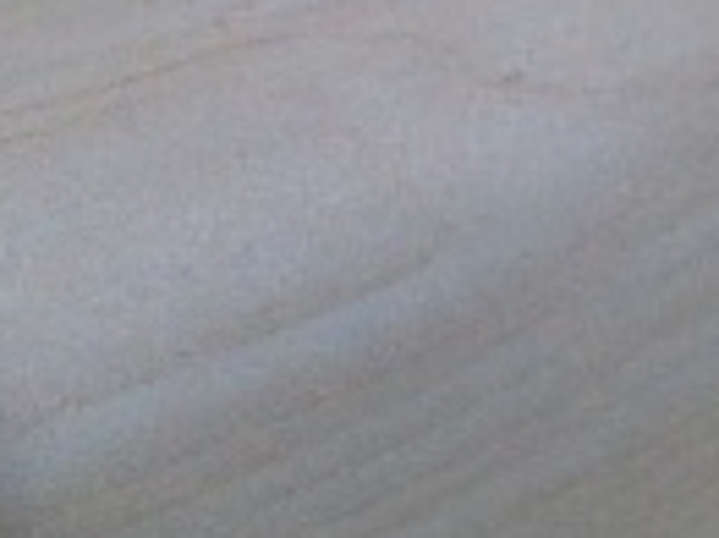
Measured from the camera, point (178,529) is 9.7 cm away.
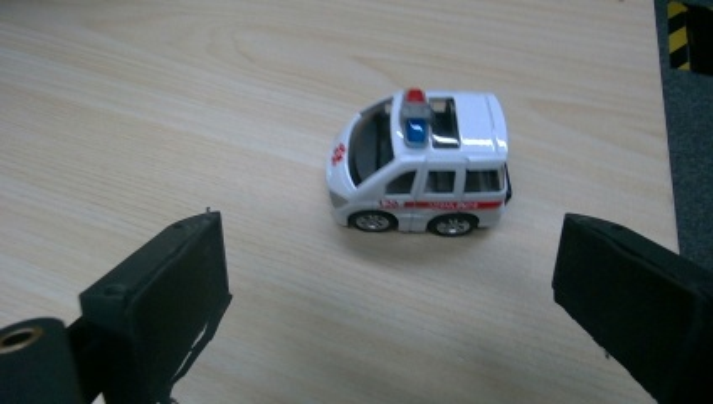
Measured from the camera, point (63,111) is 17.3 cm away.
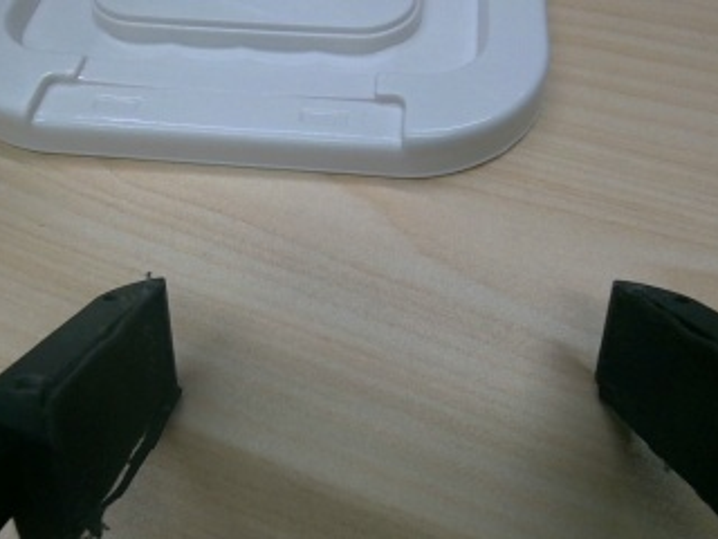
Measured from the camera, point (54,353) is 6.0 cm away.
